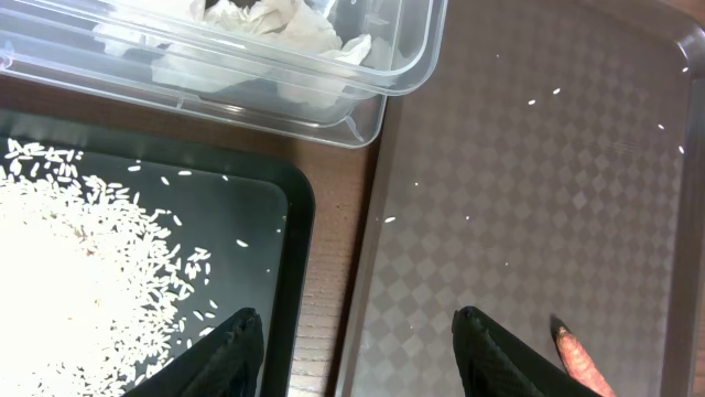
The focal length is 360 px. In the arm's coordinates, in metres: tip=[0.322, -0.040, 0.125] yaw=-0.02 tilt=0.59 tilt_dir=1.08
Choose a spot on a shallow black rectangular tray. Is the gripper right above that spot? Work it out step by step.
Shallow black rectangular tray: at (253, 207)
Spot straight below the gripper: (293, 267)
Error right in the image: about -0.024 m
Error up in the image: about 0.036 m
Image right, in the arm's axes = (cos(yaw), sin(yaw)) = (cos(-0.02), sin(-0.02)) = (1.000, -0.020)
Image up, in the arm's axes = (-sin(yaw), cos(yaw)) = (0.020, 1.000)
Move = error right * image right + error up * image up = -0.024 * (1.000, -0.020) + 0.036 * (0.020, 1.000) = (-0.023, 0.036) m
Target = tip + move = (0.322, -0.040) + (-0.023, 0.036) = (0.299, -0.004) m
Length of the move = sqrt((-0.023)^2 + 0.036^2) = 0.043 m
Lined up (within 0.02 m)? 0.043 >= 0.02, so no
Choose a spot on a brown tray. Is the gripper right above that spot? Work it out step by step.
Brown tray: at (537, 218)
Spot straight below the gripper: (293, 267)
Error right in the image: about 0.184 m
Error up in the image: about 0.032 m
Image right, in the arm's axes = (cos(yaw), sin(yaw)) = (cos(-0.02), sin(-0.02)) = (1.000, -0.020)
Image up, in the arm's axes = (-sin(yaw), cos(yaw)) = (0.020, 1.000)
Move = error right * image right + error up * image up = 0.184 * (1.000, -0.020) + 0.032 * (0.020, 1.000) = (0.185, 0.028) m
Target = tip + move = (0.322, -0.040) + (0.185, 0.028) = (0.507, -0.012) m
Length of the move = sqrt(0.185^2 + 0.028^2) = 0.187 m
Lined up (within 0.02 m)? 0.187 >= 0.02, so no
